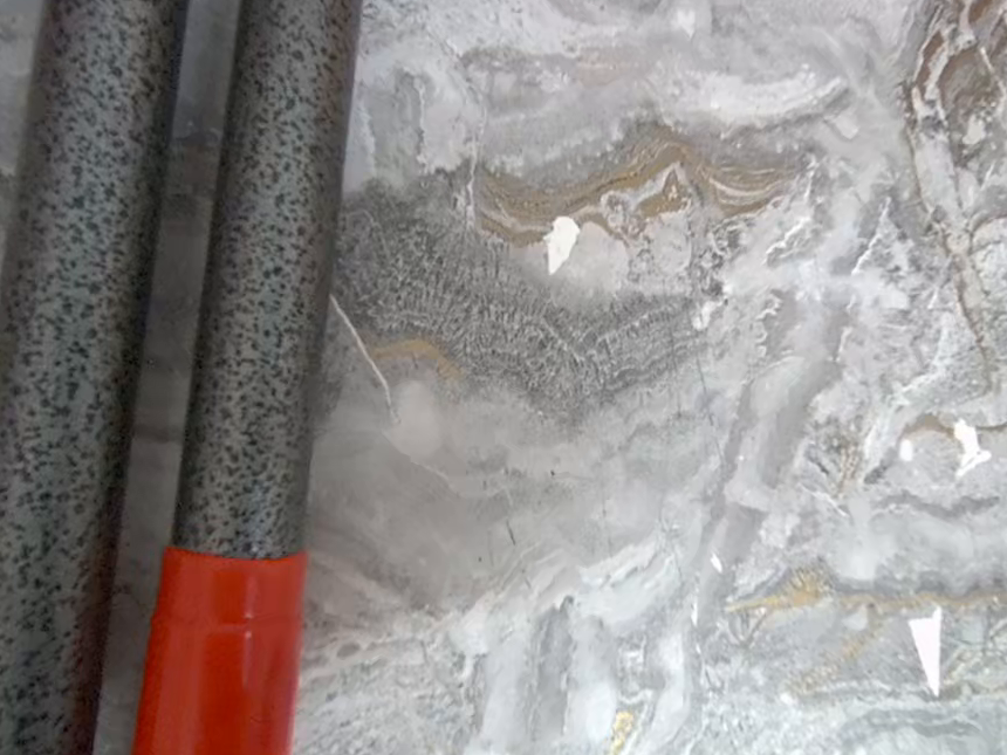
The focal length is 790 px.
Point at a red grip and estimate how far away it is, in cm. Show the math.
Location: (230, 605)
Opposite edges: (139, 711), (290, 729)
Apparent size = √((290 - 139)² + (729 - 711)²) = 152 px
Real size ≈ 2.4 cm
Distance = focal length × real size / apparent size = 790 × 2.4 / 152 = 12.5 cm
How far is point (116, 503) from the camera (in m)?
0.136
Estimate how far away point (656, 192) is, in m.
0.187
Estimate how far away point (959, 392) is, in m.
0.205
